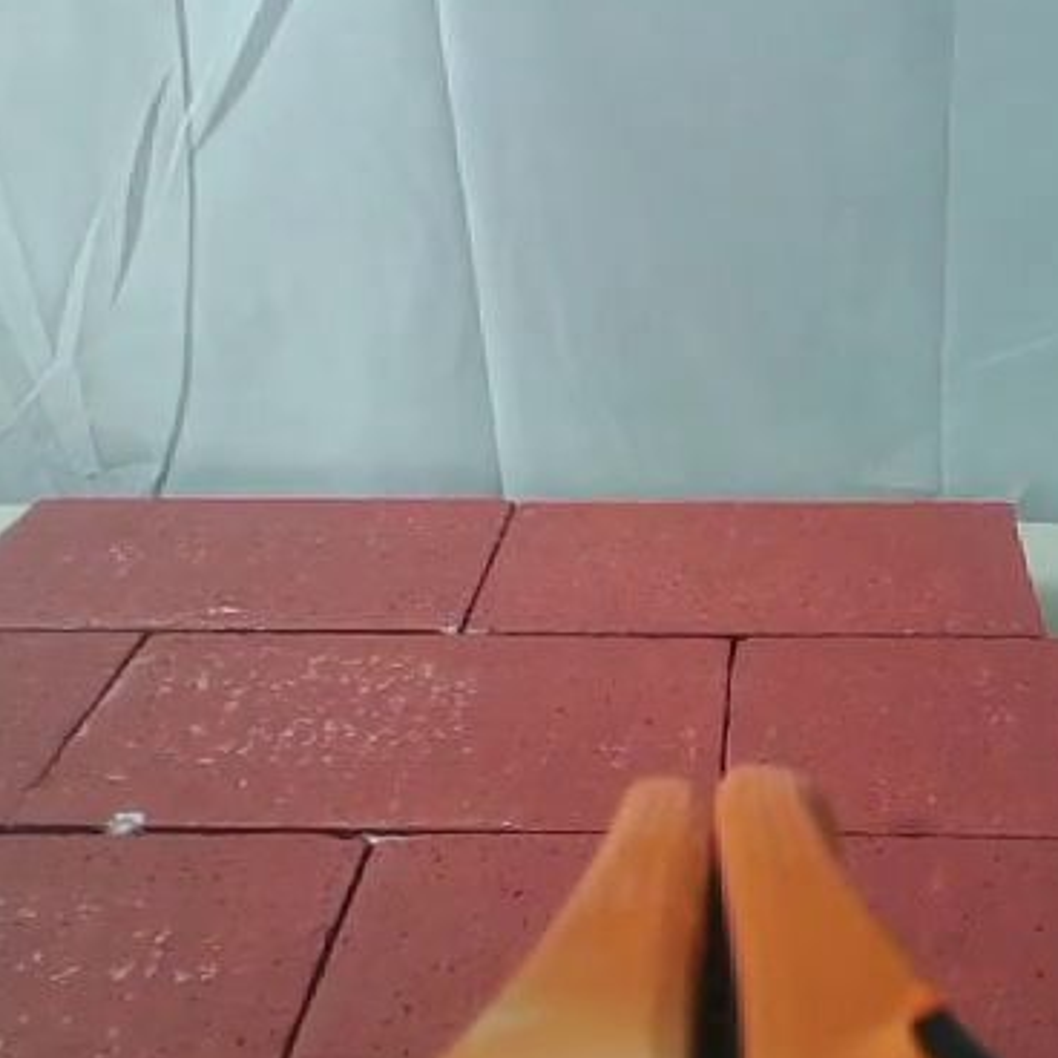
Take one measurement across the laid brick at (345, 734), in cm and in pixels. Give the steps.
Physical size ≈ 23.8 cm
Edges: (76, 734), (720, 734)
Apparent size = 720 − 76 = 644 px
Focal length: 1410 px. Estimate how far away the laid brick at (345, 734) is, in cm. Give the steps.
Depth = focal length × physical size / apparent size = 1410 × 23.8 / 644 = 52.1 cm
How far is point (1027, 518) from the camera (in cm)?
78.4
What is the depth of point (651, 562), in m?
0.633
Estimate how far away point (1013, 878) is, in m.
0.450
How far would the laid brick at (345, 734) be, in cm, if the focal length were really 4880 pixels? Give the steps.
Depth = focal length × physical size / apparent size = 4880 × 23.8 / 644 = 180.3 cm
